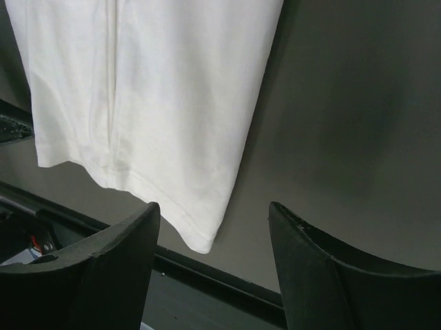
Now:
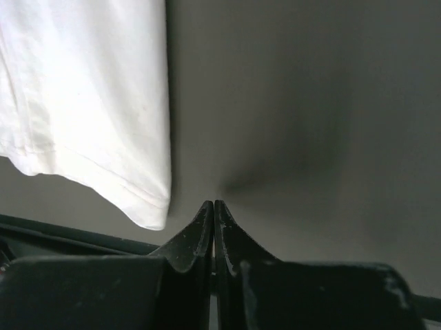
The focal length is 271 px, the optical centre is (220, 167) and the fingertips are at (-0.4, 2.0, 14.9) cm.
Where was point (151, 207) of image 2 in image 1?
[202, 237]
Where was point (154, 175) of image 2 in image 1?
[211, 216]
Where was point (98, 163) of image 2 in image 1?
[166, 194]
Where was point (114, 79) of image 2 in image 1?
[199, 142]
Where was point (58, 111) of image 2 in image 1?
[144, 149]
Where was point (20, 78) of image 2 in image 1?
[119, 120]
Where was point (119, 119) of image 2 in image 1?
[193, 169]
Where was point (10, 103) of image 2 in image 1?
[104, 134]
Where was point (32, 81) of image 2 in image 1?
[128, 124]
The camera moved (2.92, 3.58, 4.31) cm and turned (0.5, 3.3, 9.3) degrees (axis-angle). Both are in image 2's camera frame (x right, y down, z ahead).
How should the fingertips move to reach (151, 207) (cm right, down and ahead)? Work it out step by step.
Same point in image 1: (202, 237)
Lens distortion: small
With the camera's turn undone = (202, 237) rotated by (-0.5, -3.3, -9.3) degrees = (198, 243)
Disparity in x = 198 - 151 = 47 px
Pixels from centre = 198 - 220 = -22 px
Depth = (focal length * move right - pixels from centre * move ahead) / disparity = (271 * 2.92 - (-22) * 4.31) / 47 = (791.32 - (-94.82)) / 47 = 886.14 / 47 = 18.9 cm
Right of the camera = (x - centre x) * depth / focal length = (151 - 220) * 18.9 / 271 = -4.8 cm
Down from the camera = (y - centre y) * depth / focal length = (207 - 167) * 18.9 / 271 = 2.8 cm
From the fingertips = (right, down, depth) - fingertips = (-4.8, 2.8, 18.9) - (-0.4, 2.0, 14.9) = (-4.4, 0.8, 4.0) cm
Between the fingers? no
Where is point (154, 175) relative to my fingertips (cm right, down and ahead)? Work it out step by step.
Same point in image 1: (211, 216)
Lens distortion: small
With the camera's turn undone = (211, 216) rotated by (-0.5, -3.3, -9.3) degrees = (204, 221)
Disparity in x = 204 - 154 = 50 px
Pixels from centre = 204 - 220 = -16 px
Depth = (focal length * move right - pixels from centre * move ahead) / disparity = (271 * 2.92 - (-16) * 4.31) / 50 = (791.32 - (-68.96)) / 50 = 860.28 / 50 = 17.2 cm
Right of the camera = (x - centre x) * depth / focal length = (154 - 220) * 17.2 / 271 = -4.2 cm
Down from the camera = (y - centre y) * depth / focal length = (175 - 167) * 17.2 / 271 = 0.5 cm
From the fingertips = (right, down, depth) - fingertips = (-4.2, 0.5, 17.2) - (-0.4, 2.0, 14.9) = (-3.8, -1.5, 2.3) cm
Between the fingers? no
